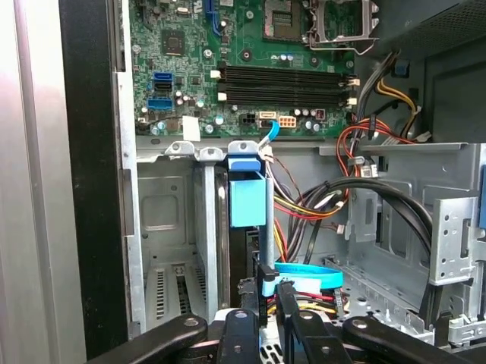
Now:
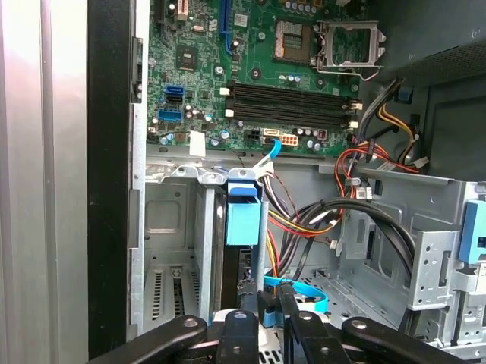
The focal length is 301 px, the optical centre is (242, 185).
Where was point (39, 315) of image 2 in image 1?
[36, 327]
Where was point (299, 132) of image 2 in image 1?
[296, 113]
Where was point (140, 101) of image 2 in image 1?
[123, 69]
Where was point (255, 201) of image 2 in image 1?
[259, 177]
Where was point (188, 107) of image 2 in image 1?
[178, 93]
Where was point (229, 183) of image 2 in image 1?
[230, 159]
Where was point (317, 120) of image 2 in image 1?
[313, 99]
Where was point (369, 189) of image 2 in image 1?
[374, 166]
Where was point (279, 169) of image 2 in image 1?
[278, 154]
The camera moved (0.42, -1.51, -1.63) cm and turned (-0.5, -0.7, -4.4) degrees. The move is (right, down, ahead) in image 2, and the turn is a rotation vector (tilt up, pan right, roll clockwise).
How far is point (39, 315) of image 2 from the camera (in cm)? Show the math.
Same point in image 1: (36, 327)
Lens distortion: small
With the camera's turn undone = (36, 327) rotated by (0.5, 0.7, 4.4) degrees = (32, 307)
Disparity in y = 307 - 315 = -8 px, too small to triangulate
Depth ≈ 31.3 cm
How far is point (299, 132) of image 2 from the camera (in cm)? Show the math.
Same point in image 1: (296, 113)
Lens distortion: small
With the camera's turn undone = (296, 113) rotated by (0.5, 0.7, 4.4) degrees = (305, 115)
Disparity in y = 115 - 132 = -17 px
Pixels from centre = 115 - 185 = -70 px
Depth = (focal length · move down - pixels from centre · move ahead) / disparity = (301 · (-1.51) - (-70) · (-1.63)) / (-17) = (-454.51 - 114.1) / (-17) = -568.61 / (-17) = 33.4 cm
